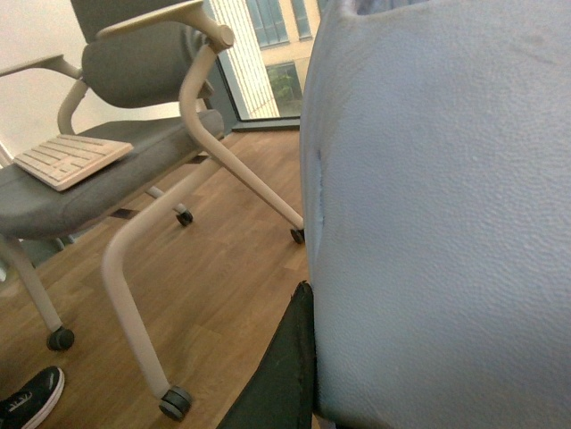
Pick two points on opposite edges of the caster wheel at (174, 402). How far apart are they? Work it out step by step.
Physical size ≈ 5.2 cm
Opposite edges: (164, 395), (187, 411)
Size in pixels = √((187 − 164)² + (411 − 395)²) = 28 px
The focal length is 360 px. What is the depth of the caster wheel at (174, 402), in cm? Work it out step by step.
Depth = focal length × physical size / size in pixels = 360 × 5.2 / 28 = 66.9 cm
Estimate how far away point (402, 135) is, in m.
0.063
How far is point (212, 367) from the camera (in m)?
0.749
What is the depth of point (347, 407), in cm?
6.6
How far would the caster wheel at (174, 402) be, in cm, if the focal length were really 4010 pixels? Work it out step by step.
Depth = focal length × physical size / size in pixels = 4010 × 5.2 / 28 = 744.7 cm
